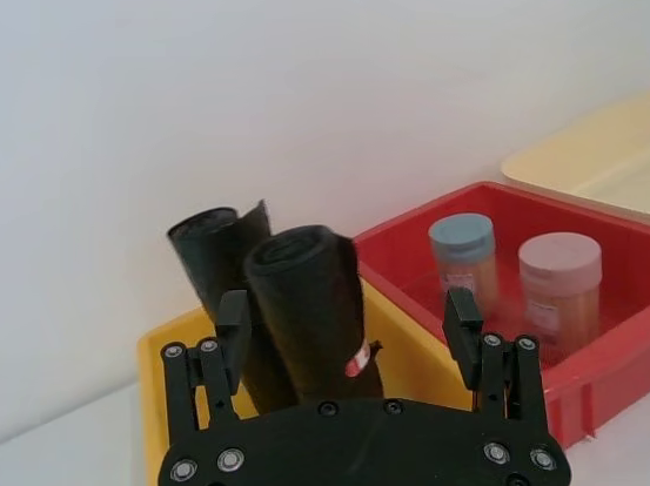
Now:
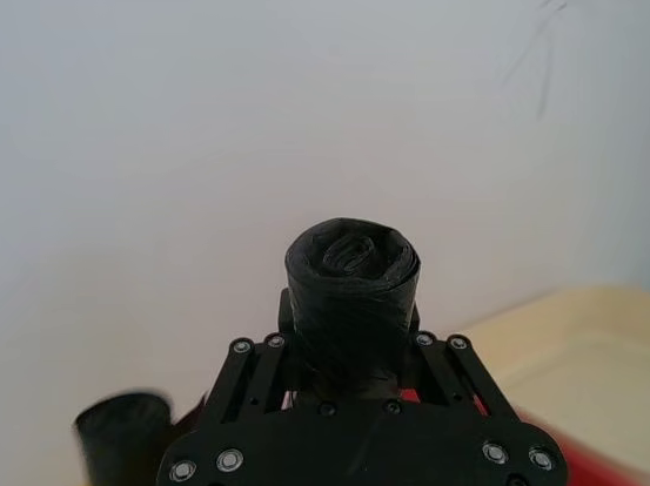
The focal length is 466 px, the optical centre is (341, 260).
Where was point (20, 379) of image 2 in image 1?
[132, 239]
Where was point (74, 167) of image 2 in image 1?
[122, 48]
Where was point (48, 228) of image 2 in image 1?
[117, 107]
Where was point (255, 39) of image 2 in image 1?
out of view
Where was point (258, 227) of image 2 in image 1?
[296, 76]
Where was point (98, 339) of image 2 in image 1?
[182, 200]
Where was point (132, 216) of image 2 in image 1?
[181, 85]
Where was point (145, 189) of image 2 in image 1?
[185, 57]
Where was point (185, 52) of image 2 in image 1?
out of view
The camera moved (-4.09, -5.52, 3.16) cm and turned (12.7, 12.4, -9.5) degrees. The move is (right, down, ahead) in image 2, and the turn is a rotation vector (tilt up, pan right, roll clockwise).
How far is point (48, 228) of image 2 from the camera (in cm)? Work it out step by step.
Same point in image 1: (117, 107)
Lens distortion: small
Without the rotation = (117, 107) rotated by (-12.7, -12.4, 9.5) degrees = (19, 157)
Shift in y = 157 - 228 = -71 px
Pixels from centre = 157 - 260 = -103 px
Depth = (focal length * move down - pixels from centre * move ahead) / shift = (466 * (-5.52) - (-103) * 3.16) / (-71) = (-2572.32 - (-325.48)) / (-71) = -2246.84 / (-71) = 31.6 cm
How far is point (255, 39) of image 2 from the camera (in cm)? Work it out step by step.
Same point in image 1: out of view, so can't triangulate
Depth by eye ~ 35.7 cm
